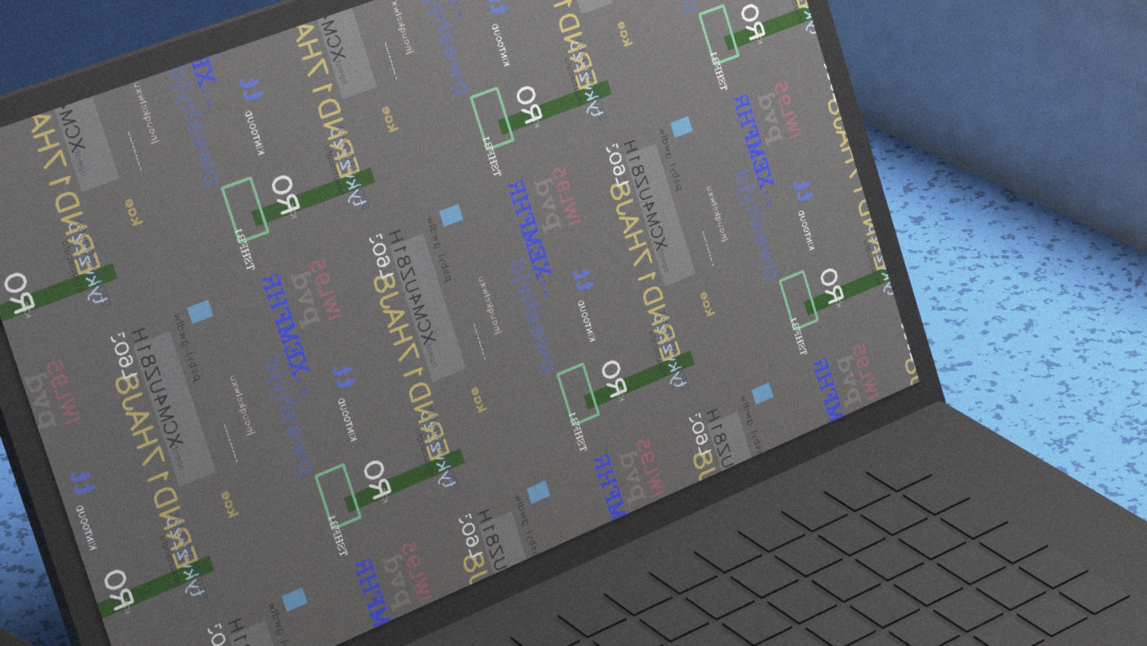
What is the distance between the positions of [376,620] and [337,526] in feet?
0.11

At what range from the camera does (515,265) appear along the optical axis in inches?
45.19

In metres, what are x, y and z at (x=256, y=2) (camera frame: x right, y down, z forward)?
(-0.122, -0.123, 1.338)

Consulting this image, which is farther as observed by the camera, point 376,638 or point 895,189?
point 895,189

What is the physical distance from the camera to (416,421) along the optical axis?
1.13m

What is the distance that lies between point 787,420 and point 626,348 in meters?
0.07

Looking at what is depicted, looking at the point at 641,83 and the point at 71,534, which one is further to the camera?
the point at 641,83

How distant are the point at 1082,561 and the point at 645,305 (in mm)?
169

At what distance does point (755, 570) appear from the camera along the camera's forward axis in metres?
1.15

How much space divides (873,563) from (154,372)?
249mm

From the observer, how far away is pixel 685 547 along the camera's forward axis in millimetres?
1165

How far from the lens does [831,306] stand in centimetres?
121.5

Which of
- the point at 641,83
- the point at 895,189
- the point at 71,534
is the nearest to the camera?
the point at 71,534

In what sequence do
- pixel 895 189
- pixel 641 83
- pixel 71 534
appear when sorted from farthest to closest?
pixel 895 189
pixel 641 83
pixel 71 534

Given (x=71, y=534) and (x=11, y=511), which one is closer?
(x=71, y=534)

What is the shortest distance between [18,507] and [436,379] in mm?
182

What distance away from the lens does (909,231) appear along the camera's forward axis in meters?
1.37

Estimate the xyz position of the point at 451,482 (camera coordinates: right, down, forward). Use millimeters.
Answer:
(-40, 52, 1132)

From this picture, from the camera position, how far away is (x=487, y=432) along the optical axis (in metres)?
1.14

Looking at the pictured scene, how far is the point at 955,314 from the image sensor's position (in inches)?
51.80

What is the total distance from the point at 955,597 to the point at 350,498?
200 mm

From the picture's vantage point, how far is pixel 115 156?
3.520 ft

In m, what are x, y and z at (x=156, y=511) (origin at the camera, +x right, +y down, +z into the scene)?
(-0.129, 0.058, 1.076)
